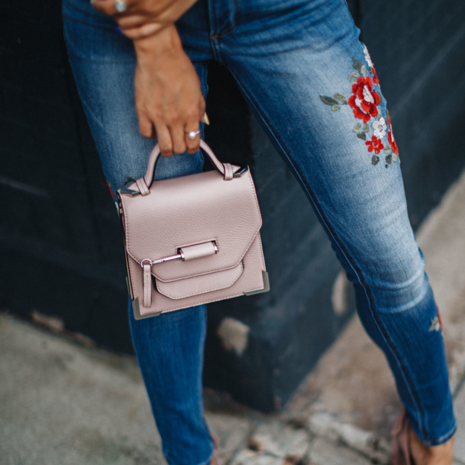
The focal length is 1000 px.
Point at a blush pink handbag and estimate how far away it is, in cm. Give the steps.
Position in the image: (191, 237)
Edge pixels: (135, 316), (245, 167)
Size in pixels = √((245 − 135)² + (316 − 167)²) = 185 px
True size ≈ 24.3 cm
Depth = focal length × true size / size in pixels = 1000 × 24.3 / 185 = 131.4 cm
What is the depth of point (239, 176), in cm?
130.8
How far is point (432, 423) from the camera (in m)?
1.537
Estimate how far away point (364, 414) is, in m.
1.829
